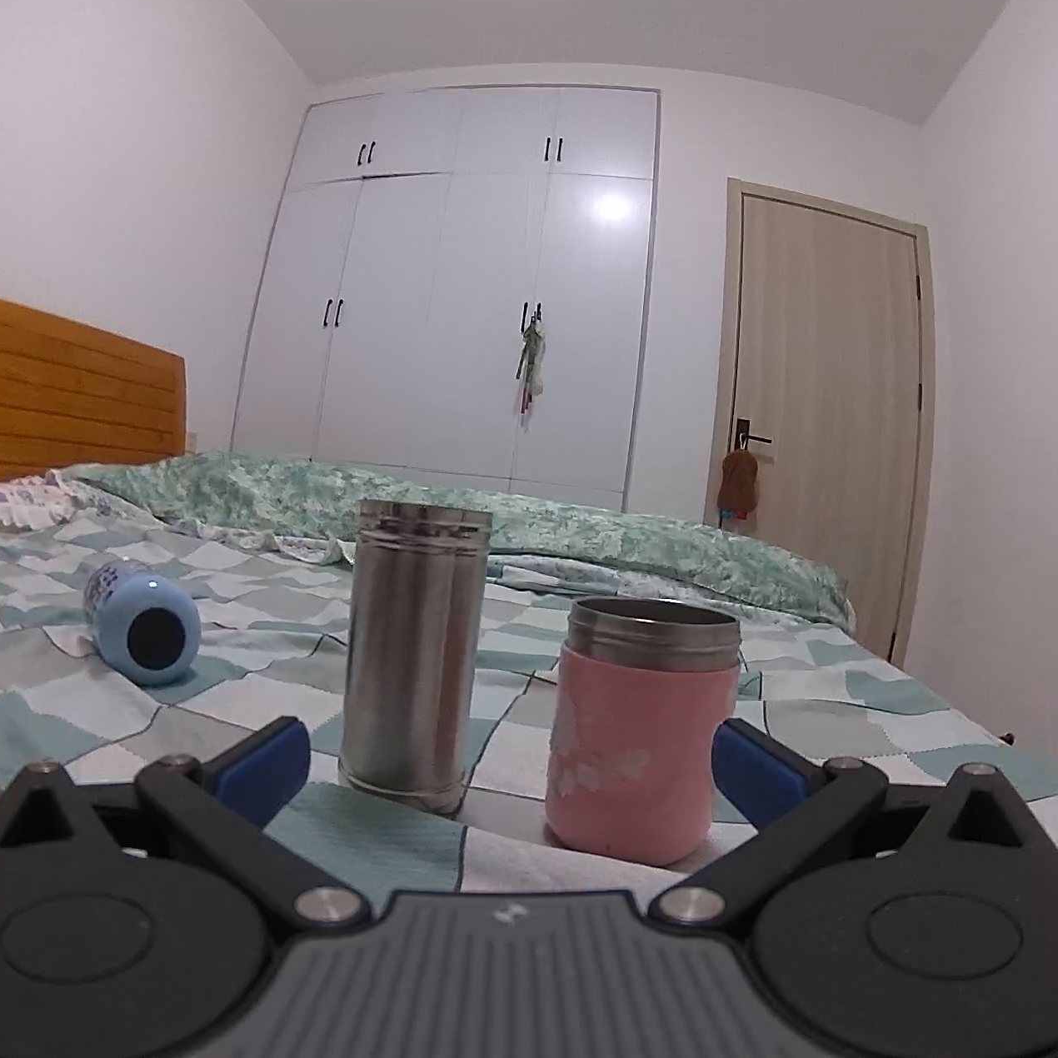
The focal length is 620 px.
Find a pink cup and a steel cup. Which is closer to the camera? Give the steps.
Pink cup: pixel (641, 734), depth ≈ 24.0 cm
Steel cup: pixel (416, 659), depth ≈ 27.1 cm
Compare the depths: 24.0 < 27.1
Closer to the camera: pink cup
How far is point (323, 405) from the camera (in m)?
2.482
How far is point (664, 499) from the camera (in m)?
2.281
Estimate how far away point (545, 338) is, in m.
2.307
